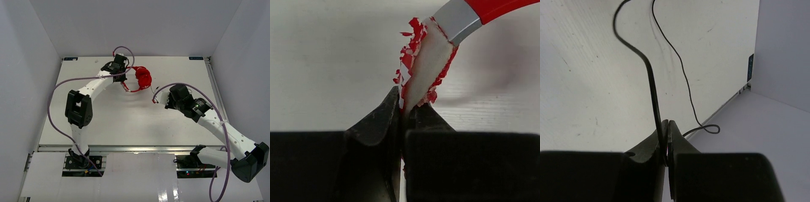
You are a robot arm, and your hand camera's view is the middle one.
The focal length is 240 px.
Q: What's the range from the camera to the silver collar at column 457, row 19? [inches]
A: Around 4 in.
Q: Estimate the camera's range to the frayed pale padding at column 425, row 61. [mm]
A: It's 96 mm away.
